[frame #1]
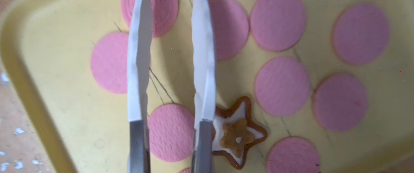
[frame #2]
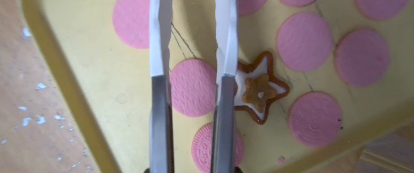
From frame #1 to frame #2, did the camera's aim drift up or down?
down
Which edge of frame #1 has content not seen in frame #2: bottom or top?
top
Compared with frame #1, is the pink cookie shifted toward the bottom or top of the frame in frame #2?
top
